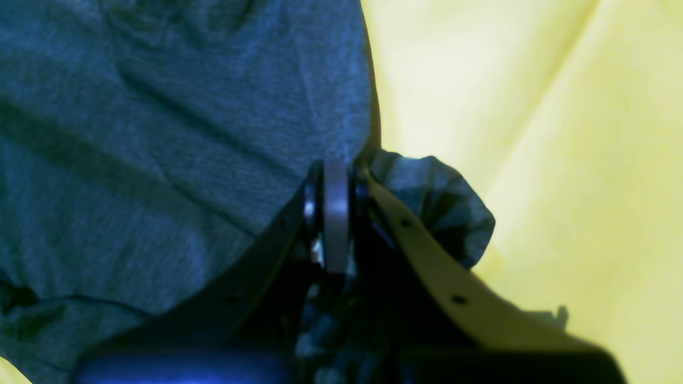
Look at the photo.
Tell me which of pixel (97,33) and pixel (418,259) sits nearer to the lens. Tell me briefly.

It's pixel (418,259).

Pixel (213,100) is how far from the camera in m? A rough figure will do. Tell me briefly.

0.13 m or so.

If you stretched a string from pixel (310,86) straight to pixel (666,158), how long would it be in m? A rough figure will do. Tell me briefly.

0.19 m or so.

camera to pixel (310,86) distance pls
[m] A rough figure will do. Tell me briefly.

It's 0.13 m away.

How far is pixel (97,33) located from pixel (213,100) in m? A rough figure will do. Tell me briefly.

Looks like 0.06 m.

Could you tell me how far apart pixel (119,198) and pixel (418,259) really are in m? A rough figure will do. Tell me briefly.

Straight line: 0.14 m.

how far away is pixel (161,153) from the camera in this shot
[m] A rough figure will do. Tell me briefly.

Maybe 0.14 m.

